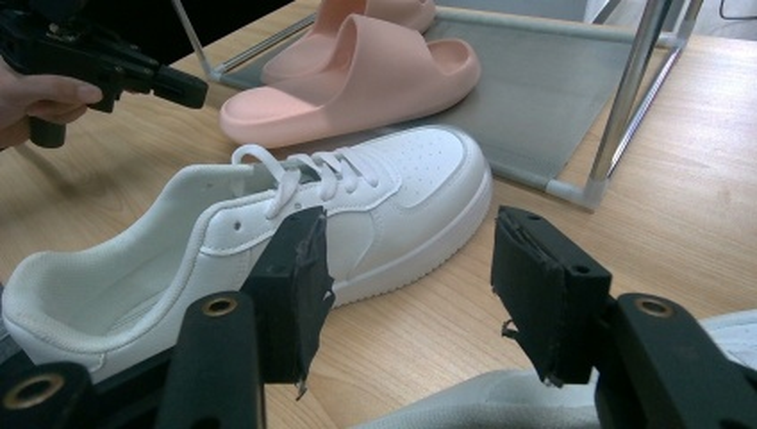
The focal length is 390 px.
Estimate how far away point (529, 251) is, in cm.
8.4
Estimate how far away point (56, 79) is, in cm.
28.6
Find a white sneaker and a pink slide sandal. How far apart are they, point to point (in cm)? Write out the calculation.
White sneaker: at (95, 301), depth ≈ 21.5 cm
Pink slide sandal: at (390, 79), depth ≈ 33.5 cm
Offset in the image plane ≈ 23.6 cm
Depth offset = 33.5 − 21.5 = 12.0 cm
Total distance = √(offset in the image plane² + depth offset²) = √(23.6² + 12.0²) = 26.5 cm
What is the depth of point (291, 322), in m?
0.073
